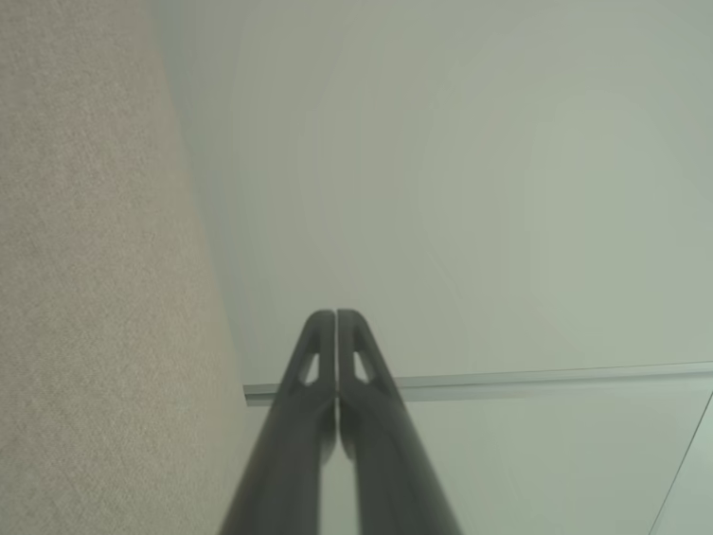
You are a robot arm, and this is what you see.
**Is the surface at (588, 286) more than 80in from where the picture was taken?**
Nope

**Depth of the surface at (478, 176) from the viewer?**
Around 72.7cm

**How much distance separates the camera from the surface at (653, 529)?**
Around 122.7cm

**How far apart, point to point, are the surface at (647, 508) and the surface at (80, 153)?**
Around 148.5cm

